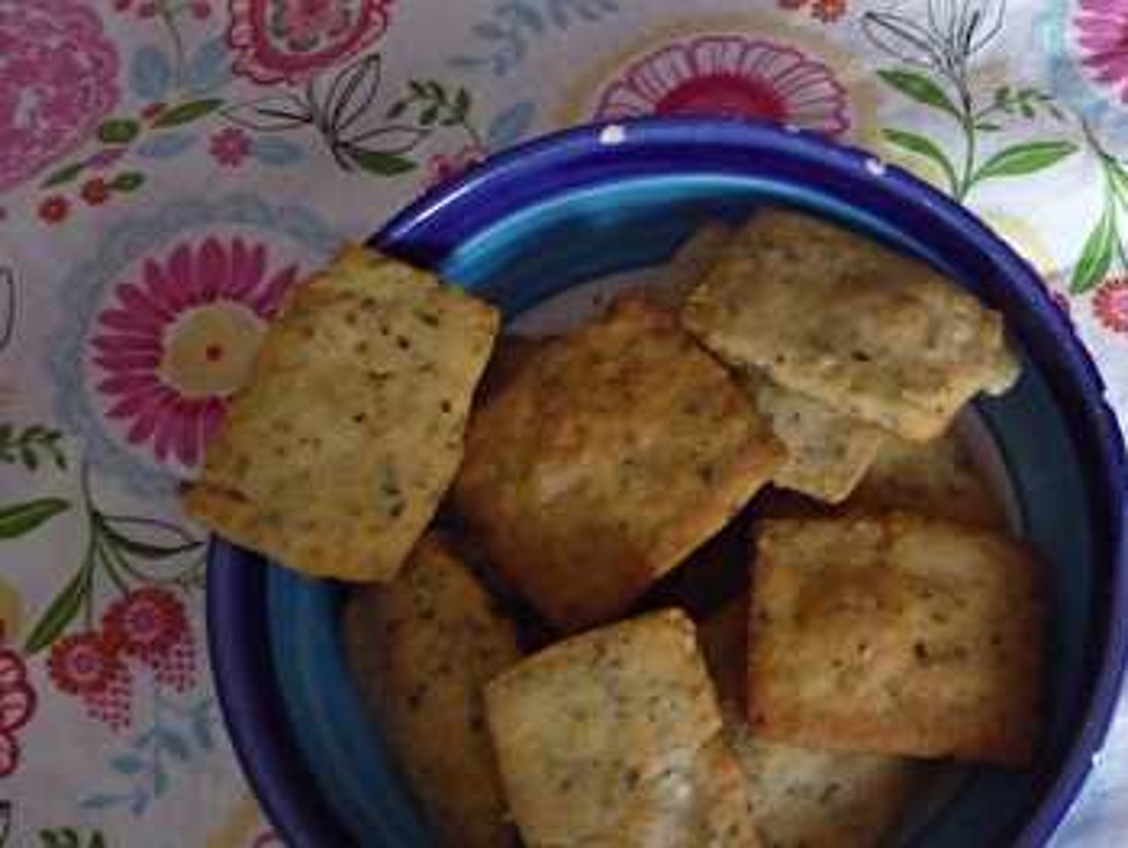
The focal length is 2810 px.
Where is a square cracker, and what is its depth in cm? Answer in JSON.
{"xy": [349, 420], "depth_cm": 43.8}
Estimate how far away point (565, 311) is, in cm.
46.7
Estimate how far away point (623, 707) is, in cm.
42.7
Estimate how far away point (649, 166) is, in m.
0.450
